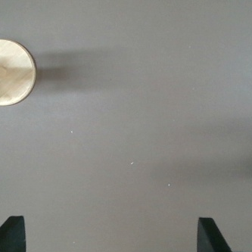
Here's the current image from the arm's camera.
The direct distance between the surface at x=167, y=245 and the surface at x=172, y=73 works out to 0.34m.
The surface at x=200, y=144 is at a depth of 0.56m.
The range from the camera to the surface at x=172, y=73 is 0.56m.
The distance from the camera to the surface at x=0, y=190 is 0.58m.
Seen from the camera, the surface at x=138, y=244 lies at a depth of 0.58m.
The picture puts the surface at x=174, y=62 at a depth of 0.55m.
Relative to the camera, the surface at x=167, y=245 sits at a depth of 0.58m.
